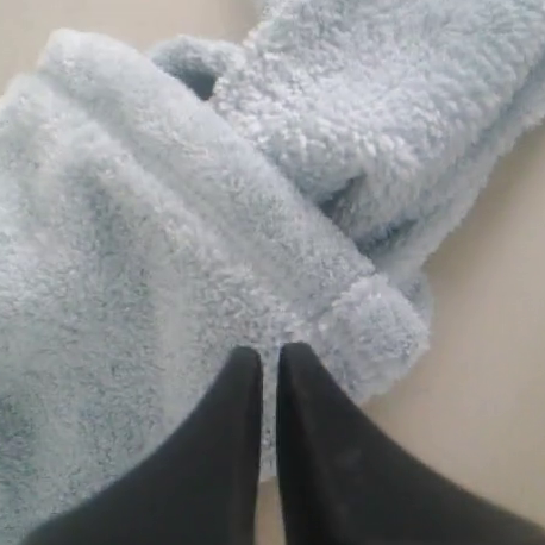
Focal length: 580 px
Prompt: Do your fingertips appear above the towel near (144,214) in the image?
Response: No.

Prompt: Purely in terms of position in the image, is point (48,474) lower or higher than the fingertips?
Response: Lower.

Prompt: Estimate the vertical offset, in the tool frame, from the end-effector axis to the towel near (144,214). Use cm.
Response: 3 centimetres up.

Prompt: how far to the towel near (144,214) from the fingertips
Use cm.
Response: 6 centimetres.

